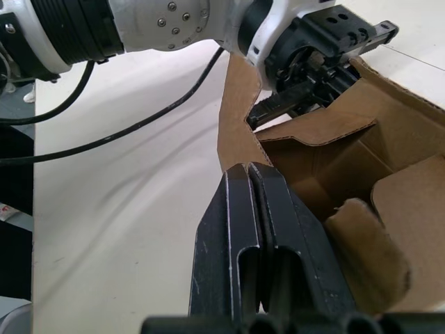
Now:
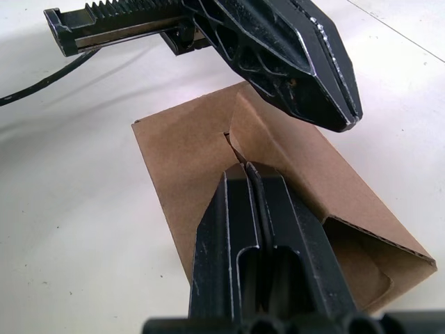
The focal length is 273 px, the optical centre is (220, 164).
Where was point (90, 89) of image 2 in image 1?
[139, 151]
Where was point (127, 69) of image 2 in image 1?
[168, 130]
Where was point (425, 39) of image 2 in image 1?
[437, 63]
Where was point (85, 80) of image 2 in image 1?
[134, 144]
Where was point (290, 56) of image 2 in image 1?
moved
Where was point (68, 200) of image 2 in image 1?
[133, 252]
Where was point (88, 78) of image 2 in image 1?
[136, 142]
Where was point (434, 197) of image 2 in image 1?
out of view
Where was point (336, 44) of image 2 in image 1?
moved
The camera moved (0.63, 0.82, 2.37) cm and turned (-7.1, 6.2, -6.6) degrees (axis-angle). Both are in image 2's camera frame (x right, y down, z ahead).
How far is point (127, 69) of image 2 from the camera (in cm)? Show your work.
In image 1: (168, 130)
Lens distortion: small
Without the rotation = (168, 130) rotated by (7.1, -6.2, 6.6) degrees = (141, 86)
Parallax in y = 86 - 69 = 17 px
Pixels from centre = 86 - 164 = -78 px
Depth = (focal length × move down - pixels from centre × move ahead) / parallax = (273 × 0.82 - (-78) × 2.37) / 17 = (223.86 - (-184.86)) / 17 = 408.72 / 17 = 24.0 cm
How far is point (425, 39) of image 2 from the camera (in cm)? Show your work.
In image 1: (437, 63)
Lens distortion: too large to triangulate
Estimated depth ≈ 25.0 cm
